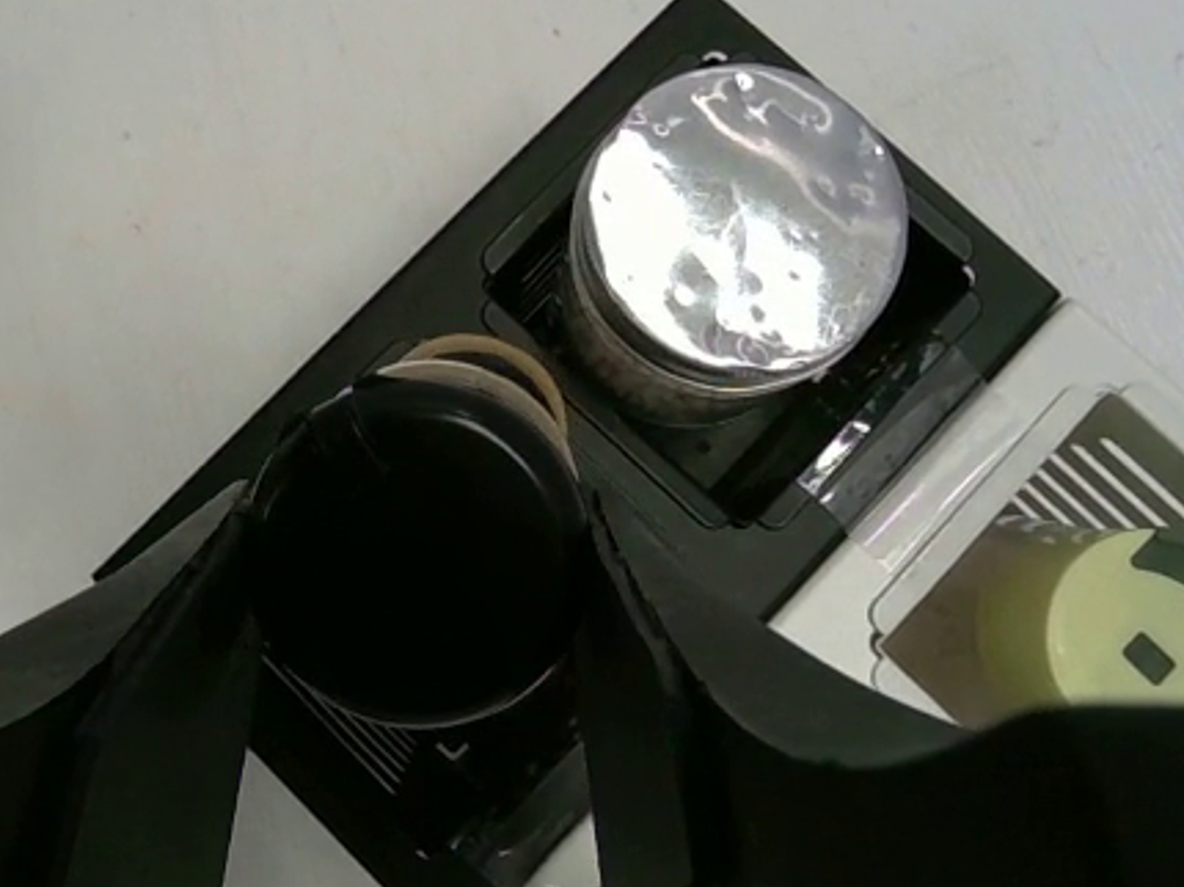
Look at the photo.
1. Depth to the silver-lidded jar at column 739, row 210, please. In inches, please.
7.4in
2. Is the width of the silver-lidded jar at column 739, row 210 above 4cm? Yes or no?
yes
